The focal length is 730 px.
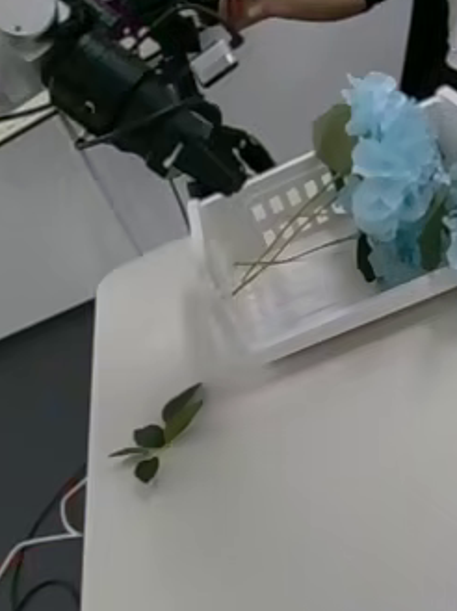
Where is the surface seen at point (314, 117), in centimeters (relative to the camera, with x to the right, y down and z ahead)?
(30.4, -65.7, 263.2)

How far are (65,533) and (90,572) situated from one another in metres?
1.250

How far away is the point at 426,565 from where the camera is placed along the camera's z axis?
0.545m

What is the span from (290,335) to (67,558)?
4.093 ft

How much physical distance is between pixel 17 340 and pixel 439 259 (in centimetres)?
233.8

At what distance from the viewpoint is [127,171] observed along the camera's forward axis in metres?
2.554

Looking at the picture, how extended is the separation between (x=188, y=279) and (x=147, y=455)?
351mm

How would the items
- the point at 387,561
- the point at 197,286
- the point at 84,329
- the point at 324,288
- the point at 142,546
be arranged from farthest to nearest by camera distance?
the point at 84,329 > the point at 197,286 > the point at 324,288 > the point at 142,546 > the point at 387,561

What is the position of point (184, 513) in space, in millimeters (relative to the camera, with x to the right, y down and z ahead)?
(-42, 202, 693)

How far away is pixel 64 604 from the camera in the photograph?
1.652 metres

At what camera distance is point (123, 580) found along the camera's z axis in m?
0.656

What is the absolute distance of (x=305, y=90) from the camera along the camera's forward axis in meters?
2.582

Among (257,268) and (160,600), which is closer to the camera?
(160,600)

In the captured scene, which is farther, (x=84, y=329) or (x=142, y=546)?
(x=84, y=329)

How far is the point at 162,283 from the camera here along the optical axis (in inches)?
43.34

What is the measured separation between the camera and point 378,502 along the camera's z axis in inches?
24.15

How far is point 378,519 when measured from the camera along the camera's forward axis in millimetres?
599

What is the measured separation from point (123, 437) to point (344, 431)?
0.269m

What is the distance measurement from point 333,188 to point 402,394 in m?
0.374

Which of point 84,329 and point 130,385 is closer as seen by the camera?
point 130,385

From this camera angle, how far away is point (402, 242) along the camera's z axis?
2.648 ft

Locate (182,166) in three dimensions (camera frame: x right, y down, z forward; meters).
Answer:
(-0.044, -0.134, 0.721)

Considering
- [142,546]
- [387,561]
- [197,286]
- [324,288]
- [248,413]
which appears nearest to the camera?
[387,561]
